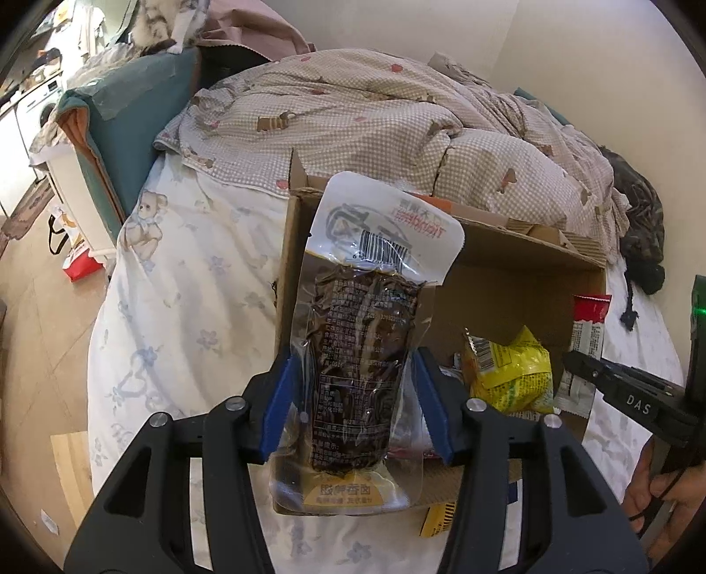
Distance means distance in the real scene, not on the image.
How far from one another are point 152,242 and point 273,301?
196mm

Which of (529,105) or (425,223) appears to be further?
(529,105)

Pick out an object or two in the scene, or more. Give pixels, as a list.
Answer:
- cardboard box [521,274]

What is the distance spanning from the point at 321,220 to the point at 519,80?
1.71m

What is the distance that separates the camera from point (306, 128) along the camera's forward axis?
0.41 metres

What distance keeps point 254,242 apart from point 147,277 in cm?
14.3

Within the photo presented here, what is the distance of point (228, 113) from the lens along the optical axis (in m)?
0.41

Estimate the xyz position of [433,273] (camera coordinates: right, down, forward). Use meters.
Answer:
(0.033, -0.004, 0.112)

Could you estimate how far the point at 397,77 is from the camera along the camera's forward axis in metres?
0.41

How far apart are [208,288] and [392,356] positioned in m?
0.24

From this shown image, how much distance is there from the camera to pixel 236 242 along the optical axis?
311 millimetres

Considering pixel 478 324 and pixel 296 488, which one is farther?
pixel 478 324

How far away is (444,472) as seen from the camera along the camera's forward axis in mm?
163

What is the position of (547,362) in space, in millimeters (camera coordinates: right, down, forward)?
(146, 60, 162)

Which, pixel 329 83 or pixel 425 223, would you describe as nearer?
pixel 425 223

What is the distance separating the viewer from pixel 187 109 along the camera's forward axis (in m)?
0.42

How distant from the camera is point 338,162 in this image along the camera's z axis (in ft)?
1.28

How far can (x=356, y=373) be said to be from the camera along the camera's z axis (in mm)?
103
